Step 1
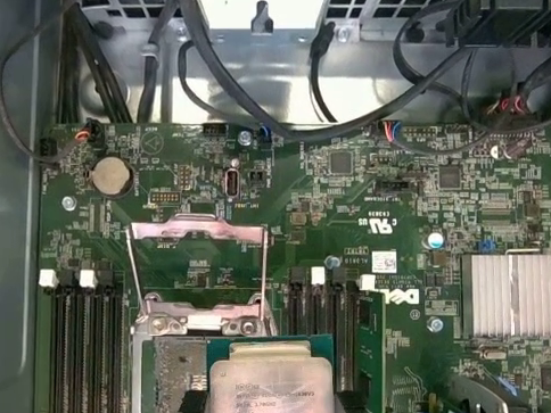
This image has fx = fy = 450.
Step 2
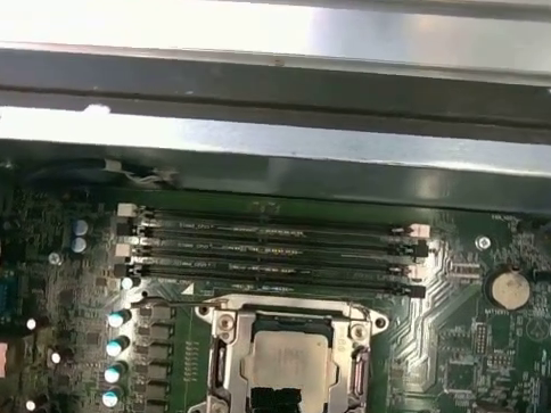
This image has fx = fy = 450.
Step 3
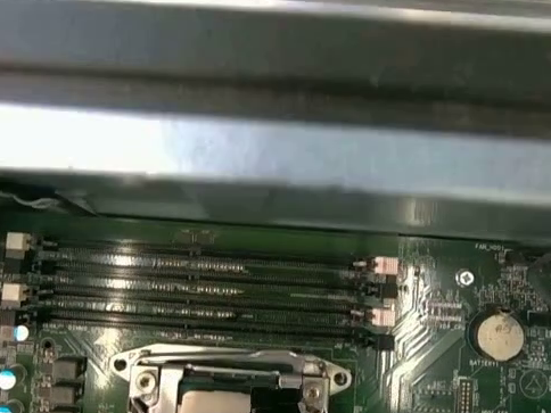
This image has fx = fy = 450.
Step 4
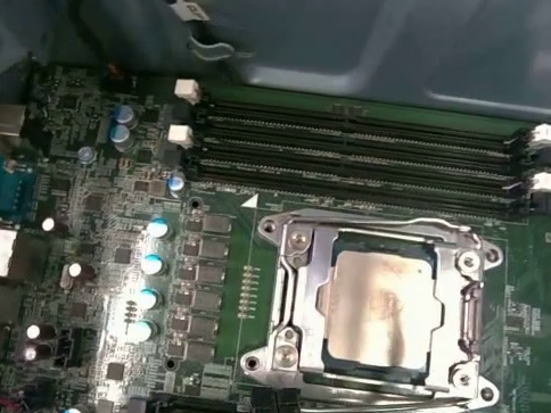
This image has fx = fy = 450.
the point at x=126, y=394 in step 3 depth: 18.2cm
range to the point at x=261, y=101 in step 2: 9.4cm
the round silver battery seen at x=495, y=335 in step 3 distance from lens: 19.2cm
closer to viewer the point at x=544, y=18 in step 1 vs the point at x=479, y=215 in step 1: the point at x=544, y=18 in step 1
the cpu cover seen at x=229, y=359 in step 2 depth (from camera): 22.8cm
